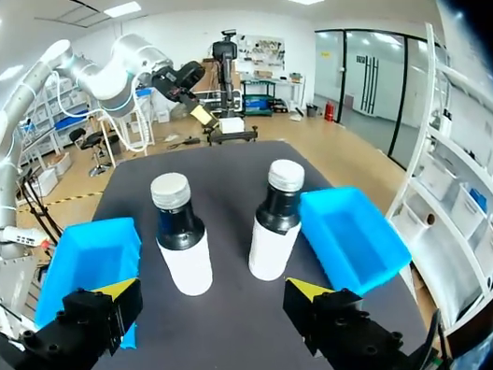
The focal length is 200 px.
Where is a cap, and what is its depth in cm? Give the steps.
Pixel: (171, 191)
Edge pixels: (151, 195), (189, 187)
Size in the image = √((189 − 151)² + (195 − 187)²) = 39 px
Physical size ≈ 3.7 cm
Depth = focal length × physical size ÷ size in the image = 200 × 3.7 ÷ 39 = 19.0 cm
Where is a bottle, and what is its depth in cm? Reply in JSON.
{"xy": [276, 223], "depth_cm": 23.3}
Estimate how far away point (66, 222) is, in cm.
152.3
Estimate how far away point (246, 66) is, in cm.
337.7
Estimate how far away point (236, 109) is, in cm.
317.9
